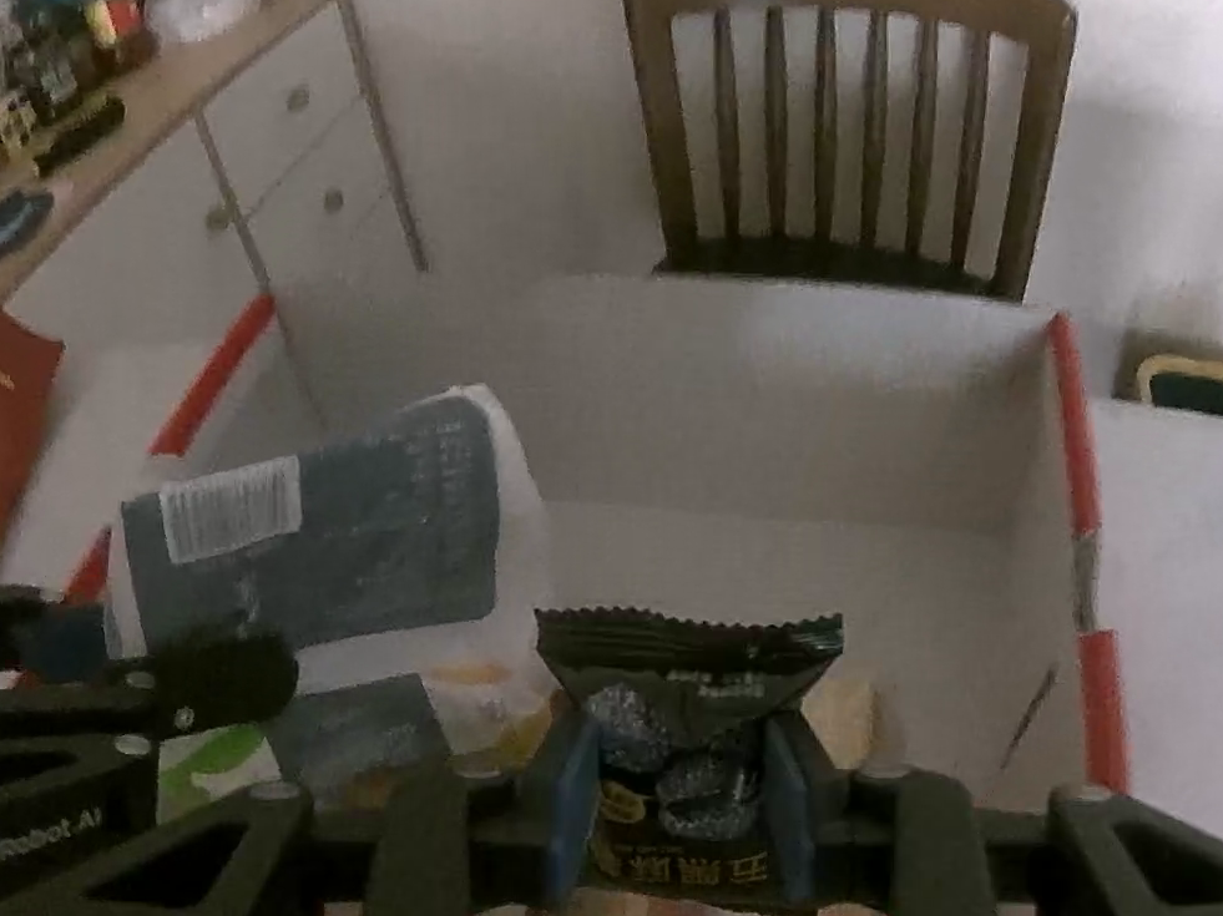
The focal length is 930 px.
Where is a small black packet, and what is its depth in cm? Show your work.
Pixel: (678, 699)
Edges: (681, 890), (689, 622)
Size in the image = √((689 - 681)² + (890 - 622)²) = 268 px
True size ≈ 4.3 cm
Distance = focal length · true size / size in the image = 930 · 4.3 / 268 = 14.9 cm
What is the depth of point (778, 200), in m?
1.022
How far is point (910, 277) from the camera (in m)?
0.992
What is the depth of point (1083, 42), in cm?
83.1
